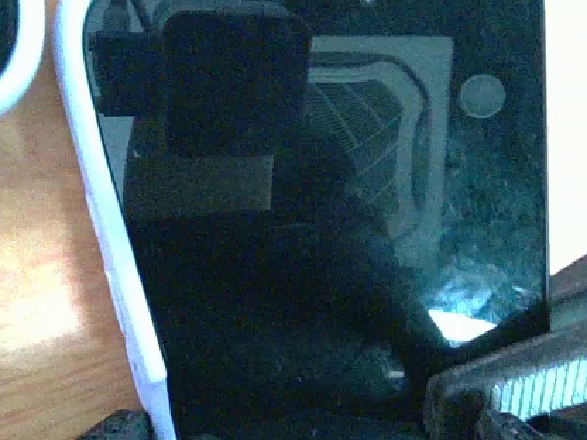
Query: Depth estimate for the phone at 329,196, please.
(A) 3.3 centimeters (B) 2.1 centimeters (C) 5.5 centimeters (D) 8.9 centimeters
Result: D
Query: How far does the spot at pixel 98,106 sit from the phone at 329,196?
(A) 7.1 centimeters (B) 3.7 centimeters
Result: B
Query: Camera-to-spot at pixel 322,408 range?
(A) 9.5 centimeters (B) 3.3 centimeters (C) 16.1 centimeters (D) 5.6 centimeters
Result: A
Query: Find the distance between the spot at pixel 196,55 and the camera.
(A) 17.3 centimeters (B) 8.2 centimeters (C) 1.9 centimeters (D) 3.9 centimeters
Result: B
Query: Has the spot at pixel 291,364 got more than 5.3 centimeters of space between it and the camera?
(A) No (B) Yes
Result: B
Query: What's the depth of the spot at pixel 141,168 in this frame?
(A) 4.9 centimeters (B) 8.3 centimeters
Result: B
